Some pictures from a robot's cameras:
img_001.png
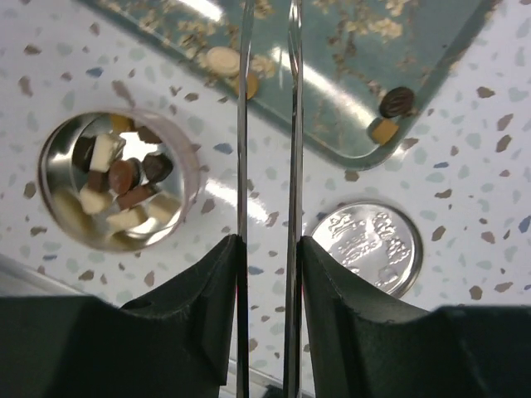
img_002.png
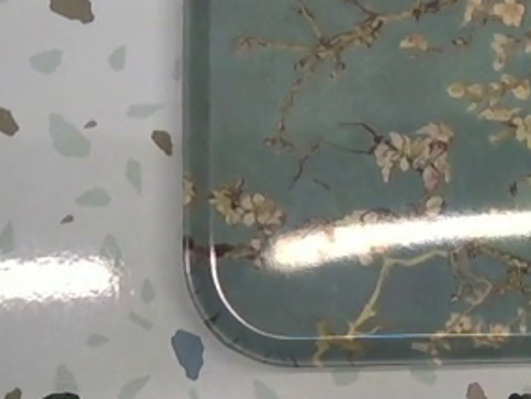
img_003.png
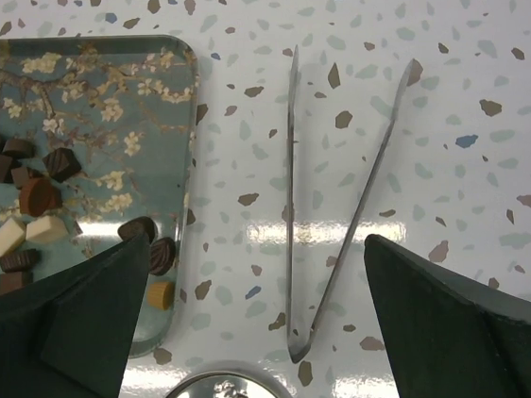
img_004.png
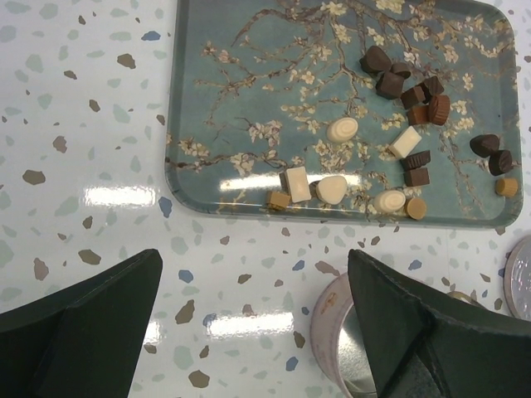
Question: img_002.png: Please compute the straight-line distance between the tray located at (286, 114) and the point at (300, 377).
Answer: 0.115 m

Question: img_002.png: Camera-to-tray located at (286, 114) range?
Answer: 0.326 m

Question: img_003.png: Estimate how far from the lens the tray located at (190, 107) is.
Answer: 0.363 m

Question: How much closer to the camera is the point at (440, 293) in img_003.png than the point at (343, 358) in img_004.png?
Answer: 0.260 m

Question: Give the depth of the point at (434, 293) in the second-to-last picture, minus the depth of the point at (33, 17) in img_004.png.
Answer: -0.226 m

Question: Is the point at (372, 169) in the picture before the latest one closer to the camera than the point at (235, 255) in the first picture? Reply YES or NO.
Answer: NO

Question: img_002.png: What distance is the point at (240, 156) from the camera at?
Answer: 0.321 m

